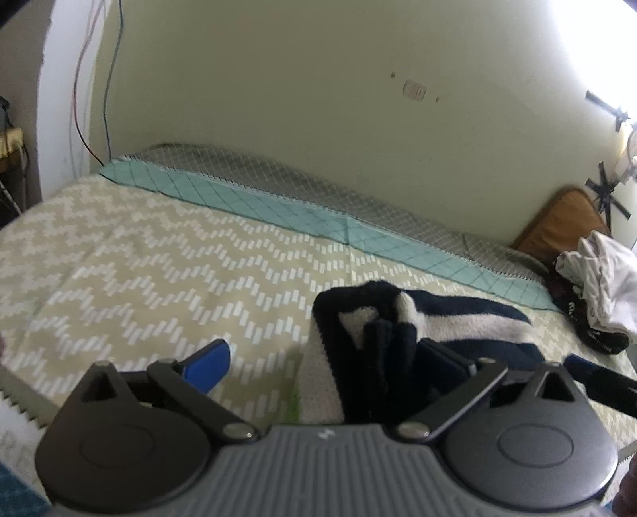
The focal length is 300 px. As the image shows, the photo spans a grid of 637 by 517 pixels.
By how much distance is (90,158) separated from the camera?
0.406 meters

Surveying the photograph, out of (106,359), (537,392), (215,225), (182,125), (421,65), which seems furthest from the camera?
(182,125)

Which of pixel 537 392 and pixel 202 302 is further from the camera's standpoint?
pixel 202 302

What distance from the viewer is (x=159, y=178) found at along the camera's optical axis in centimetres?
33.7

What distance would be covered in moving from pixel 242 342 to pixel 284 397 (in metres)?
0.049

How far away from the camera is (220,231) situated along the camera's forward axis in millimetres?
285

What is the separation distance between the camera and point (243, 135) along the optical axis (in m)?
0.424

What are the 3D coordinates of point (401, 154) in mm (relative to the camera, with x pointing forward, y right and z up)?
(433, 116, 190)

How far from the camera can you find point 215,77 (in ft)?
1.187

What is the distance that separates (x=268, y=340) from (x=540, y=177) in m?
0.540

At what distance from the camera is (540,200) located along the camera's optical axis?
0.448 meters

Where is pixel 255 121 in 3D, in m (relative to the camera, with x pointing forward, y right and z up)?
(0.411, -0.115, 0.240)

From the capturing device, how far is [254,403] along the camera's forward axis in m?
0.159

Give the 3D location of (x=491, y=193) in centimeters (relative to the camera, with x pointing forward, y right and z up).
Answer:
(45.6, 29.3, 14.3)

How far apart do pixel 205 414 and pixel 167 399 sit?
0.72 inches

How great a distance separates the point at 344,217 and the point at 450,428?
1.176 feet

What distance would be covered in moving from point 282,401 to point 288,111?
15.91 inches

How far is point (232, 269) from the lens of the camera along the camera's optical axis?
245 mm

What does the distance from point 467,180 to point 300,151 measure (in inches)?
11.27

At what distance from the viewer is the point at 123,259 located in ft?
0.670

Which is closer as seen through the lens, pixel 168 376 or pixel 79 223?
pixel 168 376

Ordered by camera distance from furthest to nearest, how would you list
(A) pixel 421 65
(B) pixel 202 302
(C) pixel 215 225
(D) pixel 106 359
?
(A) pixel 421 65
(C) pixel 215 225
(B) pixel 202 302
(D) pixel 106 359

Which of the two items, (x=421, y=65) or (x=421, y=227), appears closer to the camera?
(x=421, y=65)
